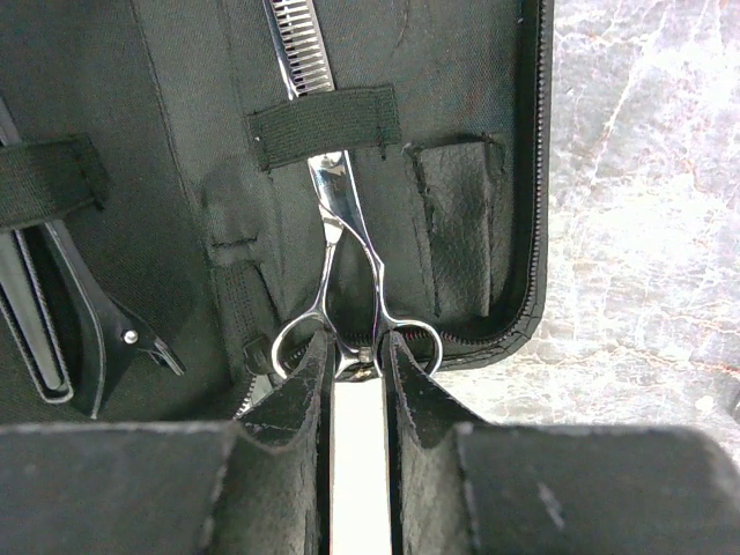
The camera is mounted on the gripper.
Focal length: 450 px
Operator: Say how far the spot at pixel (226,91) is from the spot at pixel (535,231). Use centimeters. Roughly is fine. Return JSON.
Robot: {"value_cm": 10}
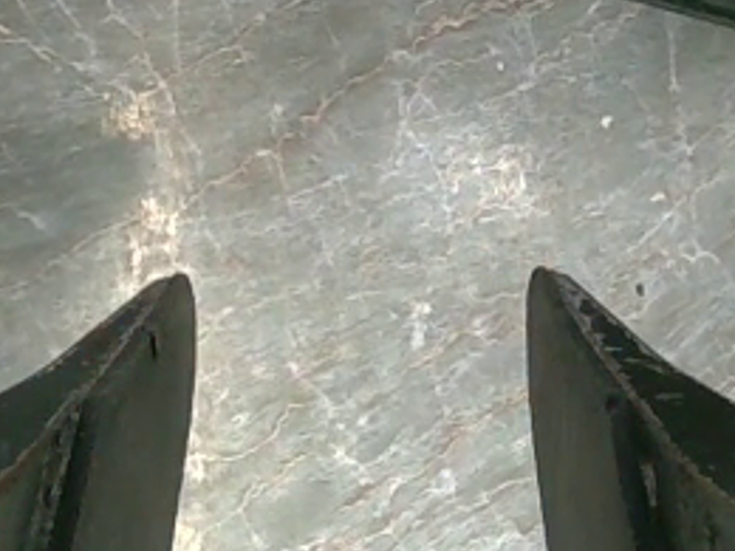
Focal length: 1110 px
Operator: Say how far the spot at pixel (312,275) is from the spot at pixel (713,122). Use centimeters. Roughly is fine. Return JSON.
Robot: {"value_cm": 12}
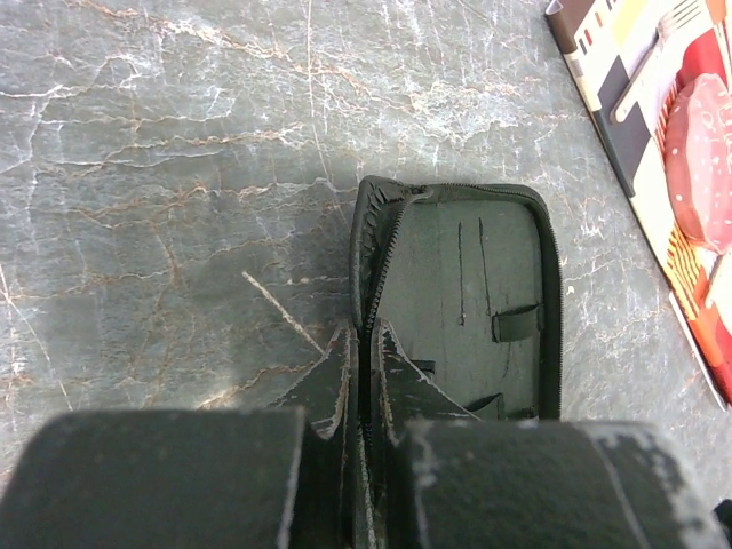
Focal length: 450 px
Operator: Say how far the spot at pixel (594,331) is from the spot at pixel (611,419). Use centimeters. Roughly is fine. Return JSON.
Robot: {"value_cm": 8}
